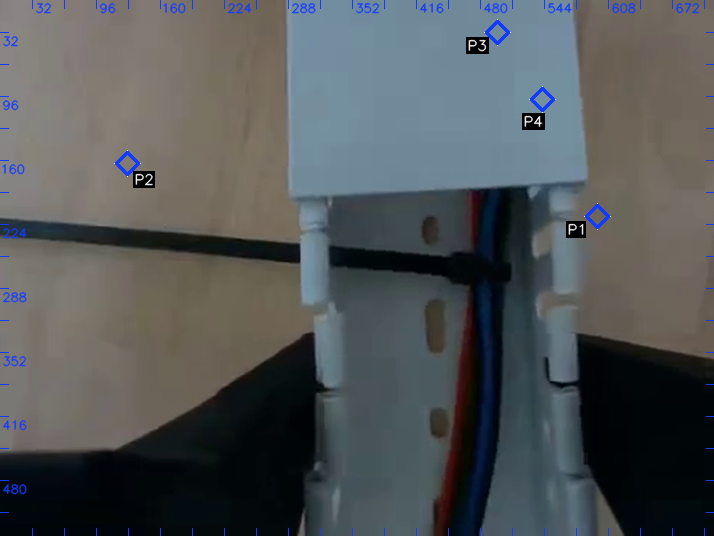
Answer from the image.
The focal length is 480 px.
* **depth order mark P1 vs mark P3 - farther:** mark P1
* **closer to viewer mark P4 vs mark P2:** mark P4
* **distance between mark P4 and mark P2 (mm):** 114
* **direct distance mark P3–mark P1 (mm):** 61
